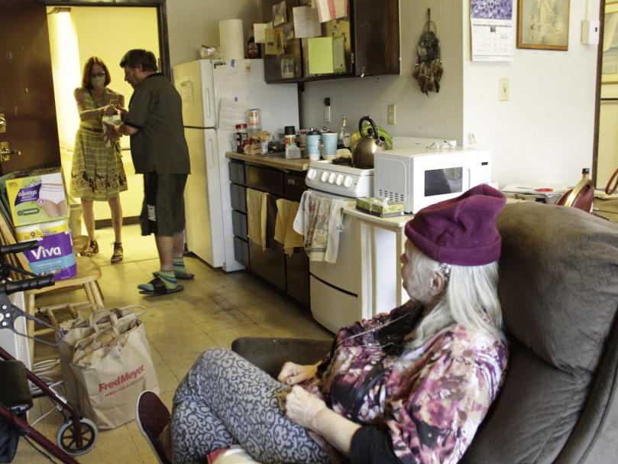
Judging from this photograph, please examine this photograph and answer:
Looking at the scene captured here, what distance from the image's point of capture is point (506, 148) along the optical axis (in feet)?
10.3

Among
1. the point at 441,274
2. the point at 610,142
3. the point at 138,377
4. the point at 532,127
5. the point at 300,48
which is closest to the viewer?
the point at 441,274

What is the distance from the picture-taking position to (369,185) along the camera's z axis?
2.86 metres

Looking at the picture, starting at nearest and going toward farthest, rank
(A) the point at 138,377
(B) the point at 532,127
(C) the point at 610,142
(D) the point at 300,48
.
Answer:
(A) the point at 138,377, (B) the point at 532,127, (D) the point at 300,48, (C) the point at 610,142

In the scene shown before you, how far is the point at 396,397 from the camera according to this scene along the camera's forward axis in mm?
1323

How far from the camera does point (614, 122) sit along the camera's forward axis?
4704 mm

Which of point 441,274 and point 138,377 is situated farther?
point 138,377

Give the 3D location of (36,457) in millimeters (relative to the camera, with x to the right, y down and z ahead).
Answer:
(-1010, 835, 2258)

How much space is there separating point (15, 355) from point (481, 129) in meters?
2.33

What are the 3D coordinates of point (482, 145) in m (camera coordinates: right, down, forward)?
(0.86, -0.43, 3.07)

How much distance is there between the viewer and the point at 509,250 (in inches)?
51.8

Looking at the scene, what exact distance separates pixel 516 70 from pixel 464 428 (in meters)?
2.36

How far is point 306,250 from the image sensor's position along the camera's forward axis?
3051 millimetres

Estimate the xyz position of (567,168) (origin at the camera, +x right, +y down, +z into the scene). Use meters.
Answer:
(1.42, -0.35, 3.40)

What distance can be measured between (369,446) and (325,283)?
76.8 inches

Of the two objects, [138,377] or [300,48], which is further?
[300,48]

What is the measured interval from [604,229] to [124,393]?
1881 mm

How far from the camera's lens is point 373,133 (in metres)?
3.10

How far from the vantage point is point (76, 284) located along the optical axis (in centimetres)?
280

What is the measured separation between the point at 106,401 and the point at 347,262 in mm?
1226

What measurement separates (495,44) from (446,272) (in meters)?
1.97

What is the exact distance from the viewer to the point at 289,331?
3401mm

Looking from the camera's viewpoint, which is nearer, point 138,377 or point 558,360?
point 558,360
